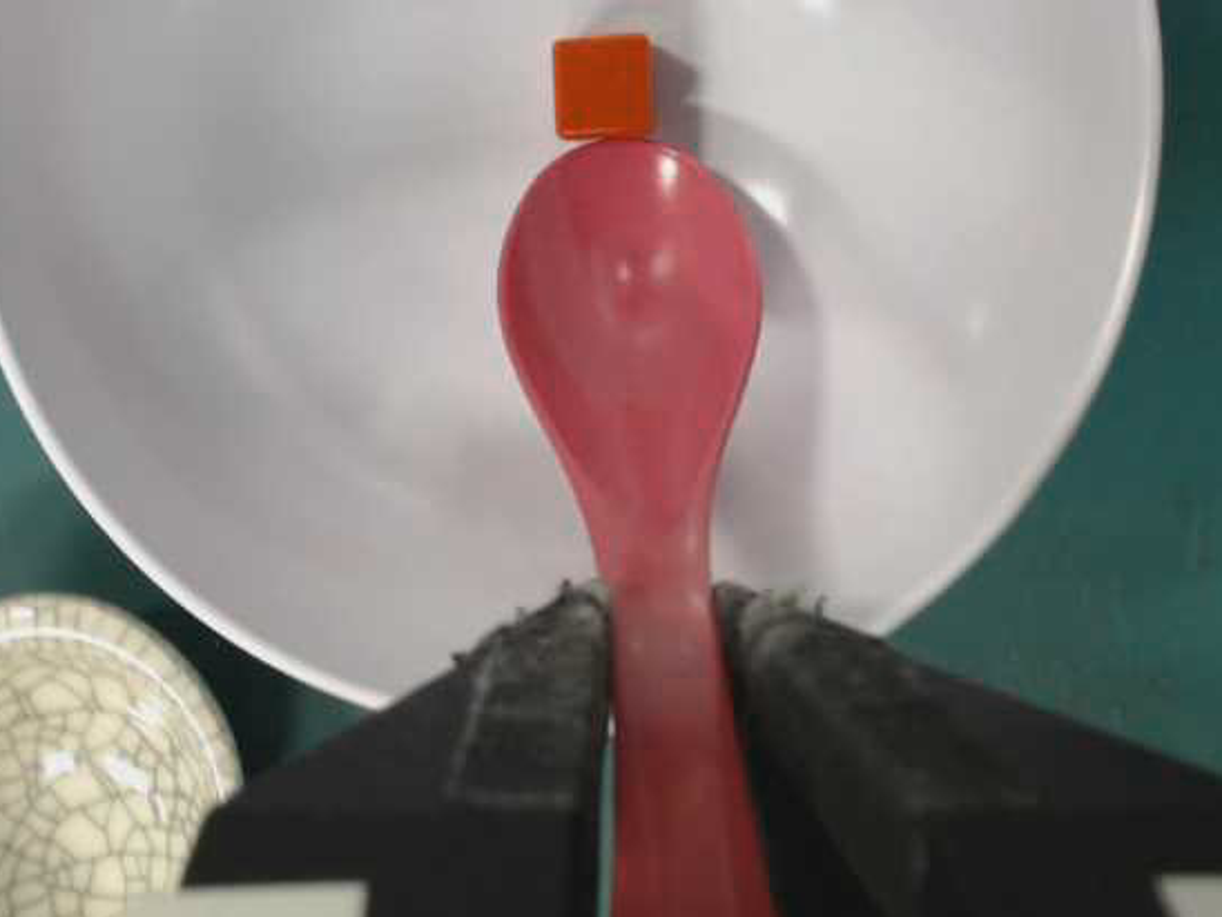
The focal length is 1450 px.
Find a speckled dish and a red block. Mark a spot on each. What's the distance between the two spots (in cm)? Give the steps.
Speckled dish: at (32, 782), depth ≈ 26.5 cm
Red block: at (600, 85), depth ≈ 21.5 cm
Gap across the image ≈ 15.1 cm
Depth gap = 26.5 − 21.5 = 5.0 cm
Total distance = √(gap across the image² + depth gap²) = √(15.1² + 5.0²) = 15.9 cm
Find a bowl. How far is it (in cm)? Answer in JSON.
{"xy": [246, 335], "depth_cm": 22.2}
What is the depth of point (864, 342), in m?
0.219
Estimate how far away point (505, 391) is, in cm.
23.5
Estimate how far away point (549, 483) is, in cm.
22.8
